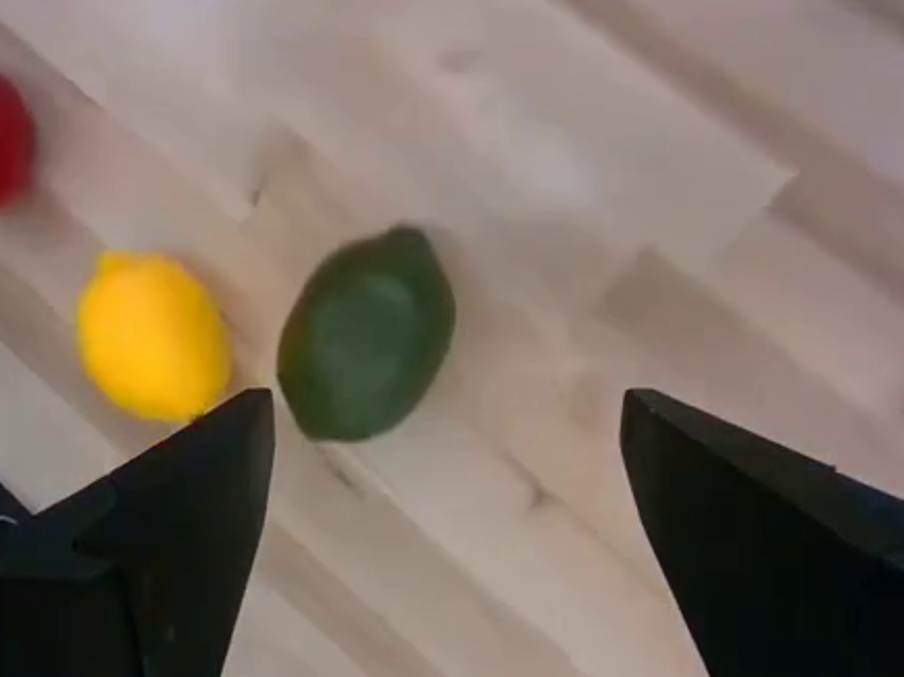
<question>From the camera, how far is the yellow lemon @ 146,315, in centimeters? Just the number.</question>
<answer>23.6</answer>
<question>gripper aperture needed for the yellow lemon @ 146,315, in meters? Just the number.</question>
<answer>0.051</answer>
